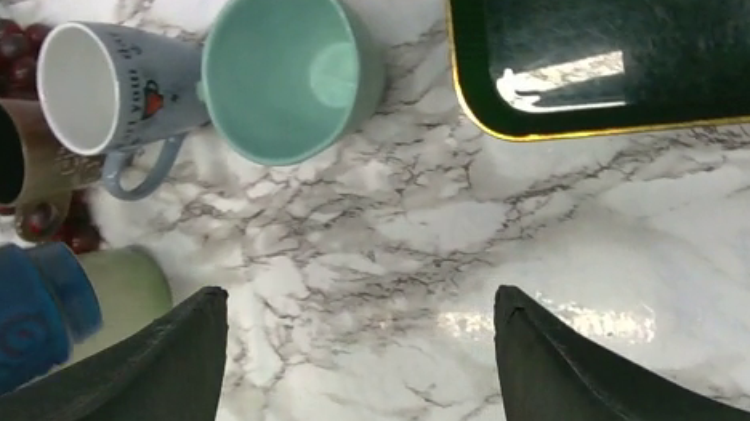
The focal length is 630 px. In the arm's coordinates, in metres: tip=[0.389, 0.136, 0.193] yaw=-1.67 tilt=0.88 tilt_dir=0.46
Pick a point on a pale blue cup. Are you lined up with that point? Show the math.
Pale blue cup: pixel (294, 64)
Where the gripper would land, going straight down: (573, 210)
Error right in the image ≈ -0.148 m
Error up in the image ≈ 0.073 m
Image right, in the arm's axes = (cos(yaw), sin(yaw)) = (cos(-1.67), sin(-1.67)) = (-0.099, -0.995)
Image up, in the arm's axes = (-sin(yaw), cos(yaw)) = (0.995, -0.099)
Move = error right × image right + error up × image up = -0.148 × (-0.099, -0.995) + 0.073 × (0.995, -0.099) = (0.087, 0.140) m
Goal = tip + move = (0.389, 0.136) + (0.087, 0.140) = (0.476, 0.276) m
Distance to move = √(0.087² + 0.140²) = 0.165 m
Lined up (within 0.02 m)? 0.165 ≥ 0.02, so no
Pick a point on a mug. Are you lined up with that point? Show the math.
Mug: pixel (116, 84)
Where the gripper would land, going straight down: (573, 210)
Error right in the image ≈ -0.201 m
Error up in the image ≈ 0.061 m
Image right, in the arm's axes = (cos(yaw), sin(yaw)) = (cos(-1.67), sin(-1.67)) = (-0.099, -0.995)
Image up, in the arm's axes = (-sin(yaw), cos(yaw)) = (0.995, -0.099)
Move = error right × image right + error up × image up = -0.201 × (-0.099, -0.995) + 0.061 × (0.995, -0.099) = (0.081, 0.194) m
Goal = tip + move = (0.389, 0.136) + (0.081, 0.194) = (0.470, 0.330) m
Distance to move = √(0.081² + 0.194²) = 0.210 m
Lined up (within 0.02 m)? 0.210 ≥ 0.02, so no
